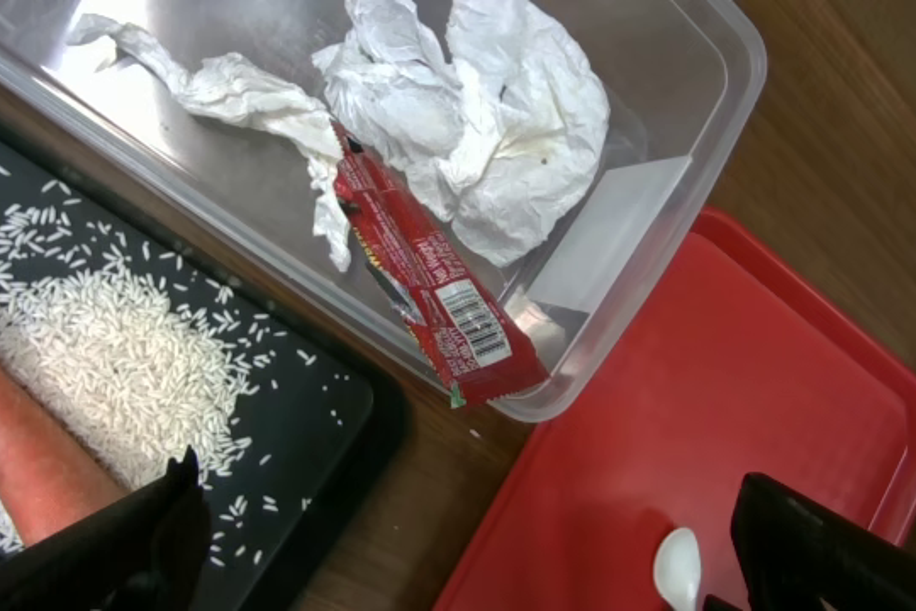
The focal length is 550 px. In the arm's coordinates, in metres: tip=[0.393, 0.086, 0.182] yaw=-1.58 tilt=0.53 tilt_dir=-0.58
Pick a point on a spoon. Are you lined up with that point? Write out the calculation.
Spoon: pixel (679, 550)
Spot straight below the gripper: (351, 365)
Offset right in the picture ≈ 0.203 m
Offset up in the picture ≈ -0.121 m
Picture right, in the arm's axes = (cos(yaw), sin(yaw)) = (cos(-1.58), sin(-1.58)) = (-0.009, -1.000)
Picture up, in the arm's axes = (-sin(yaw), cos(yaw)) = (1.000, -0.009)
Move = offset right * picture right + offset up * picture up = 0.203 * (-0.009, -1.000) + (-0.121) * (1.000, -0.009) = (-0.123, -0.202) m
Goal = tip + move = (0.393, 0.086) + (-0.123, -0.202) = (0.270, -0.116) m
Length of the move = sqrt((-0.123)^2 + (-0.202)^2) = 0.237 m
Lined up (within 0.02 m)? 0.237 >= 0.02, so no
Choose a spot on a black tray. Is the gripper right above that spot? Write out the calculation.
Black tray: pixel (324, 423)
Spot straight below the gripper: (351, 365)
Offset right in the picture ≈ -0.013 m
Offset up in the picture ≈ -0.028 m
Picture right, in the arm's axes = (cos(yaw), sin(yaw)) = (cos(-1.58), sin(-1.58)) = (-0.009, -1.000)
Picture up, in the arm's axes = (-sin(yaw), cos(yaw)) = (1.000, -0.009)
Move = offset right * picture right + offset up * picture up = -0.013 * (-0.009, -1.000) + (-0.028) * (1.000, -0.009) = (-0.028, 0.013) m
Goal = tip + move = (0.393, 0.086) + (-0.028, 0.013) = (0.365, 0.099) m
Length of the move = sqrt((-0.028)^2 + 0.013^2) = 0.031 m
Lined up (within 0.02 m)? 0.031 >= 0.02, so no
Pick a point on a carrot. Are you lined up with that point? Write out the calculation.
Carrot: pixel (53, 484)
Spot straight below the gripper: (351, 365)
Offset right in the picture ≈ -0.121 m
Offset up in the picture ≈ -0.041 m
Picture right, in the arm's axes = (cos(yaw), sin(yaw)) = (cos(-1.58), sin(-1.58)) = (-0.009, -1.000)
Picture up, in the arm's axes = (-sin(yaw), cos(yaw)) = (1.000, -0.009)
Move = offset right * picture right + offset up * picture up = -0.121 * (-0.009, -1.000) + (-0.041) * (1.000, -0.009) = (-0.040, 0.121) m
Goal = tip + move = (0.393, 0.086) + (-0.040, 0.121) = (0.353, 0.207) m
Length of the move = sqrt((-0.040)^2 + 0.121^2) = 0.127 m
Lined up (within 0.02 m)? 0.127 >= 0.02, so no
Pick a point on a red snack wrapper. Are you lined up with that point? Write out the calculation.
Red snack wrapper: pixel (475, 347)
Spot straight below the gripper: (351, 365)
Offset right in the picture ≈ 0.032 m
Offset up in the picture ≈ 0.018 m
Picture right, in the arm's axes = (cos(yaw), sin(yaw)) = (cos(-1.58), sin(-1.58)) = (-0.009, -1.000)
Picture up, in the arm's axes = (-sin(yaw), cos(yaw)) = (1.000, -0.009)
Move = offset right * picture right + offset up * picture up = 0.032 * (-0.009, -1.000) + 0.018 * (1.000, -0.009) = (0.018, -0.032) m
Goal = tip + move = (0.393, 0.086) + (0.018, -0.032) = (0.411, 0.054) m
Length of the move = sqrt(0.018^2 + (-0.032)^2) = 0.037 m
Lined up (within 0.02 m)? 0.037 >= 0.02, so no
